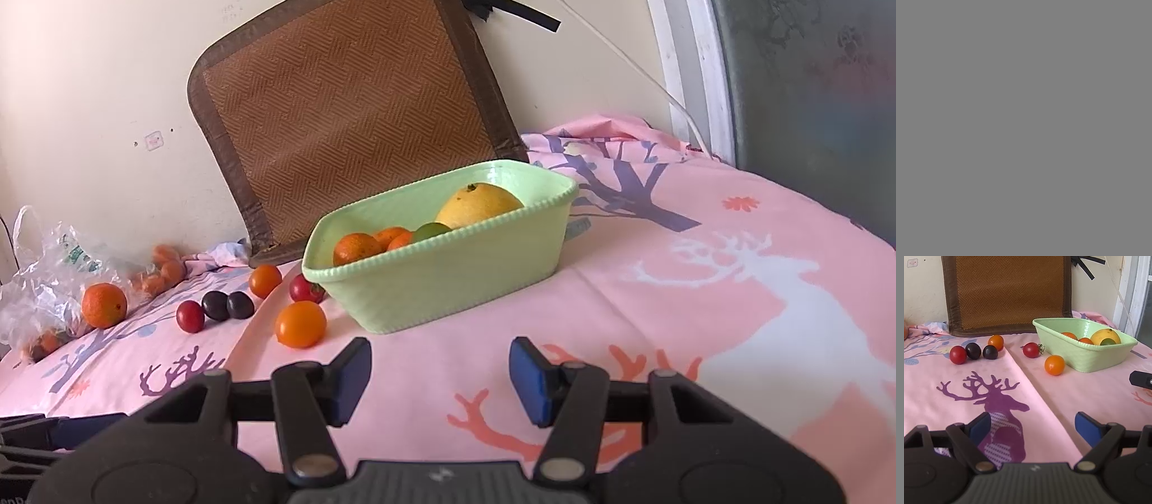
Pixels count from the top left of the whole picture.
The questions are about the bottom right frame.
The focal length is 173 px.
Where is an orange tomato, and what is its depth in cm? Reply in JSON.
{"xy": [1054, 365], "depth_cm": 24.5}
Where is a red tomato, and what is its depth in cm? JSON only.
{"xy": [1031, 349], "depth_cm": 29.0}
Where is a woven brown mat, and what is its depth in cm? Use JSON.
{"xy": [1008, 279], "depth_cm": 43.0}
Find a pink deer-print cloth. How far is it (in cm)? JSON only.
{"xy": [916, 396], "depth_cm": 18.0}
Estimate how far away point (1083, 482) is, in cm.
5.0
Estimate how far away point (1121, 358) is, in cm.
30.4
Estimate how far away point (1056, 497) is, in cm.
4.4
